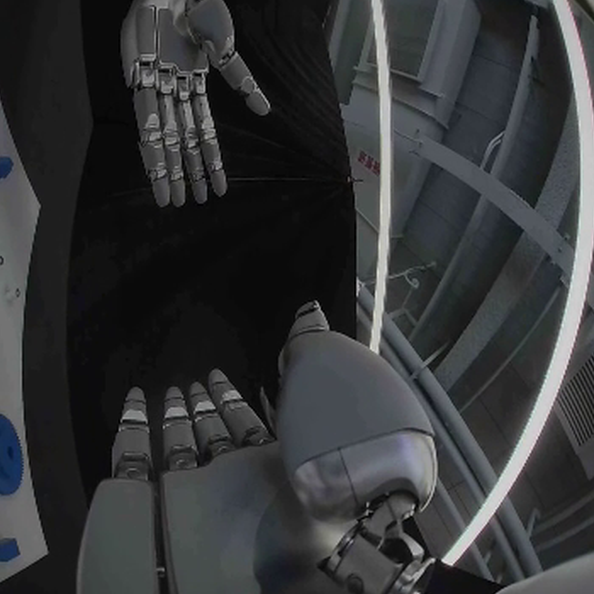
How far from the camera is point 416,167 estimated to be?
1837mm

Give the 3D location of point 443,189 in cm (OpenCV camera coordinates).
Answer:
(144.4, -84.5, 190.6)

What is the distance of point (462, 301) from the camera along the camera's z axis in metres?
2.01

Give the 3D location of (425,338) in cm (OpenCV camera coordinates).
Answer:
(143.3, 35.6, 231.9)

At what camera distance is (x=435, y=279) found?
7.039ft

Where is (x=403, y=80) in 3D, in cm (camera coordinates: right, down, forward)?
(105.0, -165.8, 171.5)

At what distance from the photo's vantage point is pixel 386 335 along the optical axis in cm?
202.4

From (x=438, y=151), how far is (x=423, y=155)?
0.451ft

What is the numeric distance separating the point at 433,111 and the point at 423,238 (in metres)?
1.01

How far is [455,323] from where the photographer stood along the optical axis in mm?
2081

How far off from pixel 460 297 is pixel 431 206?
79.1cm

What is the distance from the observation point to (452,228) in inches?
75.76

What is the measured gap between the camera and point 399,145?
1.91m

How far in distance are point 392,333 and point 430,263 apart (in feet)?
2.47

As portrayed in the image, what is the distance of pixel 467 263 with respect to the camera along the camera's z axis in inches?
75.60

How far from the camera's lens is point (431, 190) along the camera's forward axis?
2.00 m

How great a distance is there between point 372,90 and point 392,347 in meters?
2.00
